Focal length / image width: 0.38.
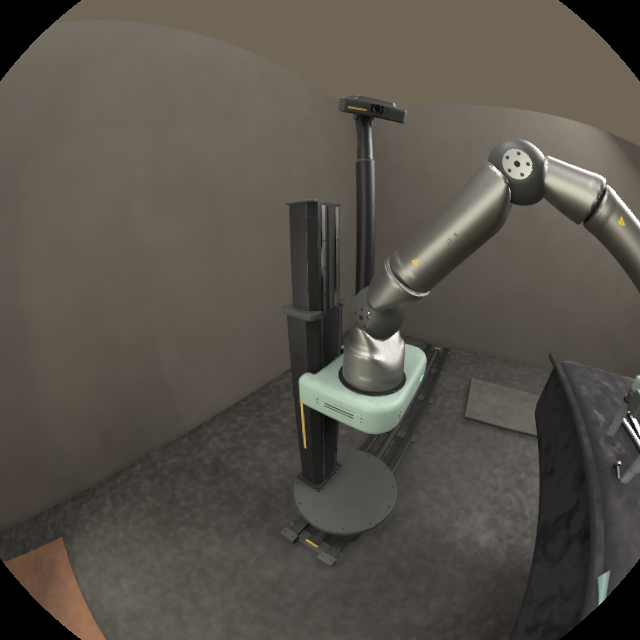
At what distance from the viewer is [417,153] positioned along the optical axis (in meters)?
1.90

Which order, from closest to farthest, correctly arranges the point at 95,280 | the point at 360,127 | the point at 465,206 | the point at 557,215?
the point at 465,206
the point at 360,127
the point at 95,280
the point at 557,215

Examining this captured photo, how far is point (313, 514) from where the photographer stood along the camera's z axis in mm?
679

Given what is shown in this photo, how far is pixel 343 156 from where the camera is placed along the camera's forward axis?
6.638ft

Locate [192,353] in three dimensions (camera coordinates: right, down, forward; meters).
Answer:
(-0.751, 0.197, 1.274)

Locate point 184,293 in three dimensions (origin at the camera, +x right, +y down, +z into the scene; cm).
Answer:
(-73.9, -14.4, 116.5)

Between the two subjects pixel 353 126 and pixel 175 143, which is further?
pixel 353 126

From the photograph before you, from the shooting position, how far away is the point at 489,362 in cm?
198.0

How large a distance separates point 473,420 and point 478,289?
1.32 metres

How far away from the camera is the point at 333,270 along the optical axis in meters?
0.55

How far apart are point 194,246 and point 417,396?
1.76m

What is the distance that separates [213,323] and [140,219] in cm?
74.4

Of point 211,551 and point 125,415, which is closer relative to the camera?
point 211,551

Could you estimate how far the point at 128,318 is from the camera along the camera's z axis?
922mm

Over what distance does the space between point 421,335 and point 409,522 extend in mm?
2056

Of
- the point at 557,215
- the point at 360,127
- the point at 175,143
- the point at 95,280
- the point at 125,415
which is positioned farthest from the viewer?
the point at 557,215

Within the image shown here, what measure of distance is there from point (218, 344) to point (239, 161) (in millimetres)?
1162

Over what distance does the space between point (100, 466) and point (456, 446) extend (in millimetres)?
2122

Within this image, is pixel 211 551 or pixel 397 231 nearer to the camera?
pixel 211 551

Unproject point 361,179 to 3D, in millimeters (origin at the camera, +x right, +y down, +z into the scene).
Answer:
(107, -361, 540)

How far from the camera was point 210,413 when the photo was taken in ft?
4.73

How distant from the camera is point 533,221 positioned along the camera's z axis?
1.45 meters

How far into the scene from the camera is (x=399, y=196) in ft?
7.19
